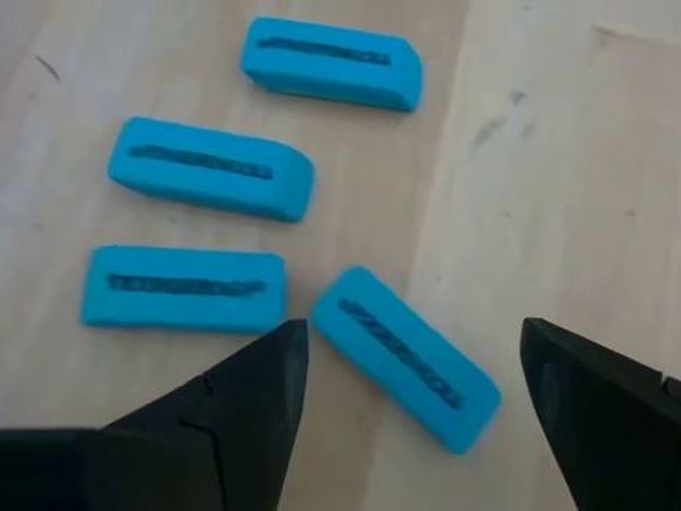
Guess how far the point at [277, 148] is from the lens. [centimeters] Answer in a sentence.

From the viewpoint of this photo, the point at [277, 148] is 14.0 cm away.

Is it the point at [342, 97] or the point at [212, 257] that's farther from the camera? Answer in a sentence.

Looking at the point at [342, 97] and the point at [212, 257], the one further back is the point at [342, 97].

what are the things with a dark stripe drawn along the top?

small blue blocks

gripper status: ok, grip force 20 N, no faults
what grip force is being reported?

20 N

Is it the case that the table seen at [651, 156] lies farther from the camera than the point at [234, 474]? Answer yes or no.

Yes

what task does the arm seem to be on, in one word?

grasping

hey which is further back, the point at [388, 220] or the point at [261, 490]
Answer in a sentence.

Of the point at [388, 220] and the point at [261, 490], the camera is farther from the point at [388, 220].

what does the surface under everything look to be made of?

light wood

